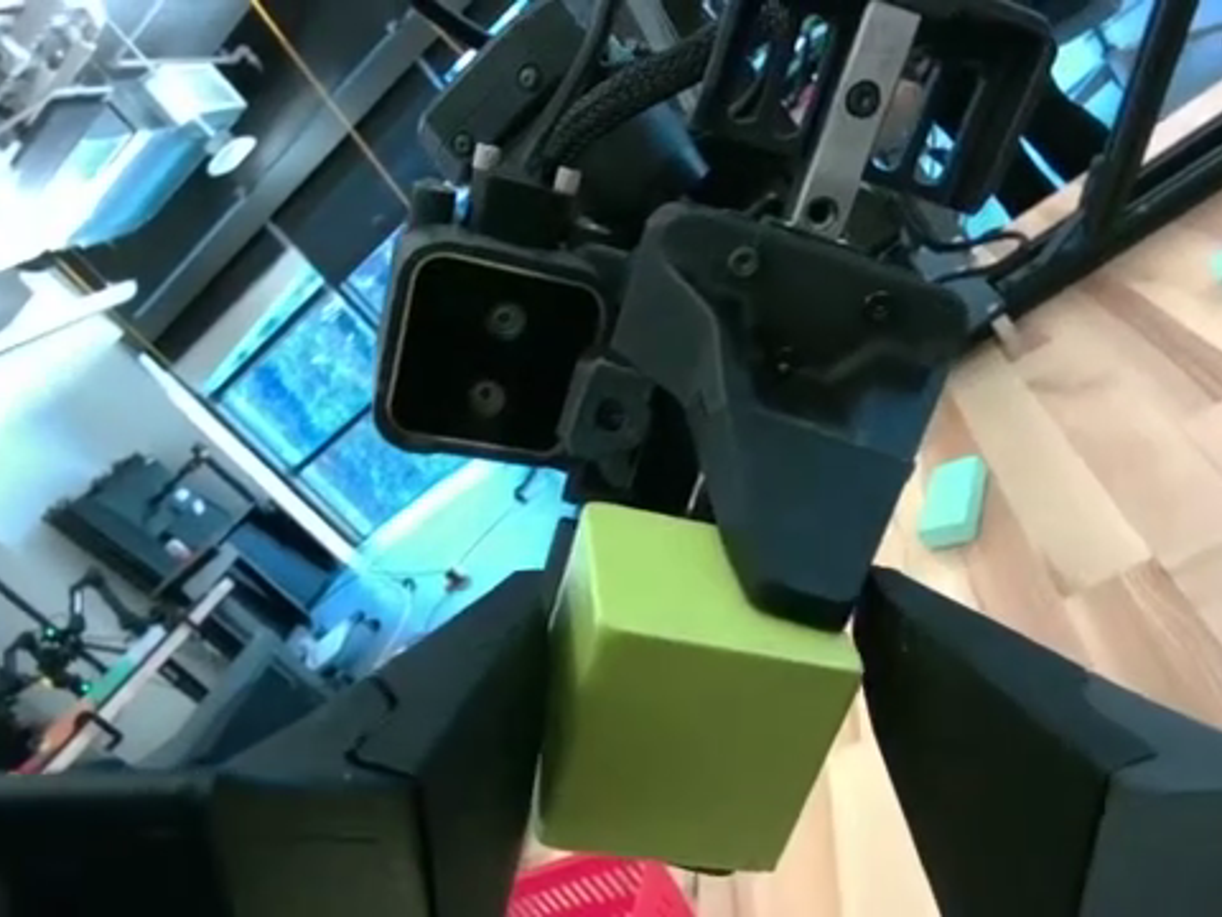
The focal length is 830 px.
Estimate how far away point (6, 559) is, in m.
3.756
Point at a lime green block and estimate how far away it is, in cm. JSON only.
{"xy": [703, 689], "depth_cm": 9.2}
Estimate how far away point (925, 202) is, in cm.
16.6
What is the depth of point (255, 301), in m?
4.700
